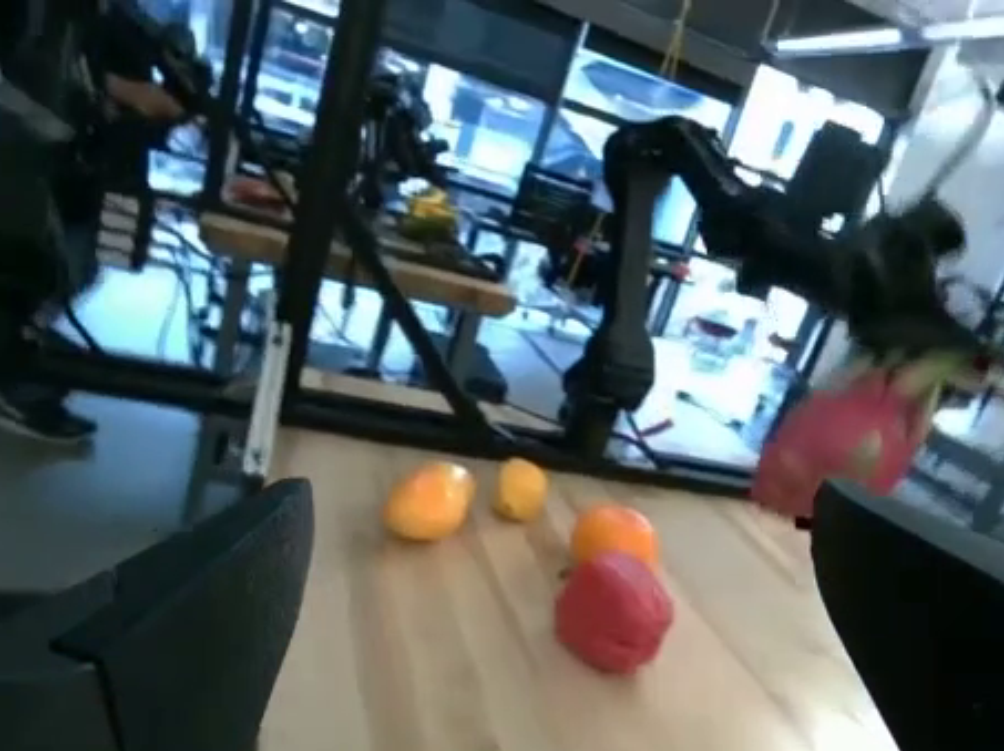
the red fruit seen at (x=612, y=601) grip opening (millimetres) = 80
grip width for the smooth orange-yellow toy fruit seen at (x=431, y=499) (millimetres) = 67
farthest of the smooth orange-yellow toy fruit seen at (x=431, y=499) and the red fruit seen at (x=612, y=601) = smooth orange-yellow toy fruit
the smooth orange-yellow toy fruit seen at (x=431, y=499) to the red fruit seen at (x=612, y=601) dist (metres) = 0.178
